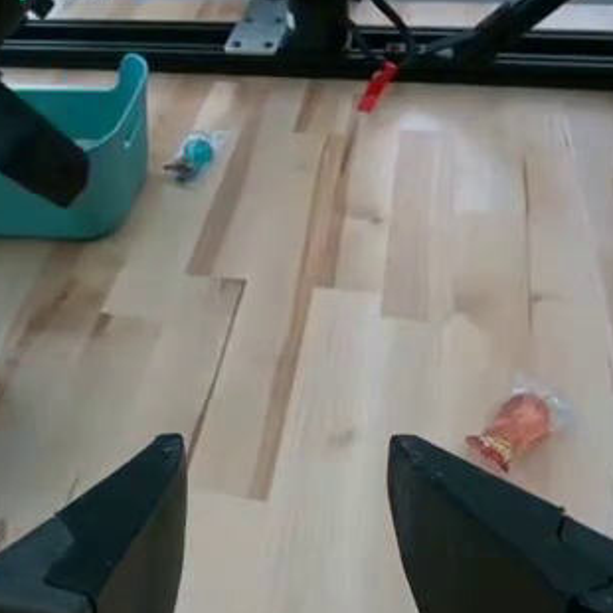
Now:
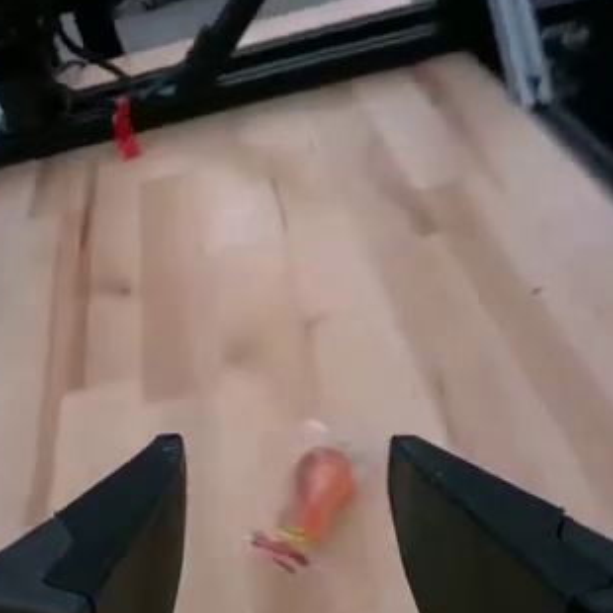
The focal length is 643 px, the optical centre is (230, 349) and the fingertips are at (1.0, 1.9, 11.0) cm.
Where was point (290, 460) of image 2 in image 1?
[503, 394]
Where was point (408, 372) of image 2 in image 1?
[612, 368]
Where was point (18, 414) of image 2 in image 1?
[275, 290]
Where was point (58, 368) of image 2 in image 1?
[311, 265]
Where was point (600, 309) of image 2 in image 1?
out of view
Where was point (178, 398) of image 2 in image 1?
[411, 320]
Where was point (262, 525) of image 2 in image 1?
[472, 433]
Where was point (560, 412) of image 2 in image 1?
out of view
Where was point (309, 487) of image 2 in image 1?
[516, 418]
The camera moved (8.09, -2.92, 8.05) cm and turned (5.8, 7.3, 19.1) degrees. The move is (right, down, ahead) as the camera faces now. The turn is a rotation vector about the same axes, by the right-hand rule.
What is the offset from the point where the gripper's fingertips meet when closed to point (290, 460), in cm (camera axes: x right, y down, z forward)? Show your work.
In image 1: (503, 394)
Lens distortion: small
Without the rotation = (503, 394) rotated by (-5.8, -7.3, -19.1) degrees = (423, 380)
Shift in x = 423 - 290 = 133 px
Pixels from centre = 423 - 230 = 193 px
Depth = (focal length · move right - pixels from centre · move ahead) / shift = (643 · 8.09 - 193 · 8.05) / 133 = (5201.87 - 1553.65) / 133 = 3648.22 / 133 = 27.4 cm
Right of the camera = (x - centre x) · depth / focal length = (290 - 230) · 27.4 / 643 = 2.6 cm
Down from the camera = (y - centre y) · depth / focal length = (460 - 349) · 27.4 / 643 = 4.7 cm
Offset = (right, down, depth) - fingertips = (2.6, 4.7, 27.4) - (1.0, 1.9, 11.0) = (1.6, 2.8, 16.4) cm
Between the fingers? no
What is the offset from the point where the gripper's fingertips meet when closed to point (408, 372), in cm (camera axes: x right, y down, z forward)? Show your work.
In image 1: (612, 368)
Lens distortion: small
Without the rotation = (612, 368) rotated by (-5.8, -7.3, -19.1) degrees = (506, 324)
Shift in x = 506 - 408 = 98 px
Pixels from centre = 506 - 230 = 276 px
Depth = (focal length · move right - pixels from centre · move ahead) / shift = (643 · 8.09 - 276 · 8.05) / 98 = (5201.87 - 2221.8) / 98 = 2980.07 / 98 = 30.4 cm
Right of the camera = (x - centre x) · depth / focal length = (408 - 230) · 30.4 / 643 = 8.4 cm
Down from the camera = (y - centre y) · depth / focal length = (372 - 349) · 30.4 / 643 = 1.1 cm
Offset = (right, down, depth) - fingertips = (8.4, 1.1, 30.4) - (1.0, 1.9, 11.0) = (7.4, -0.8, 19.4) cm
Between the fingers? no
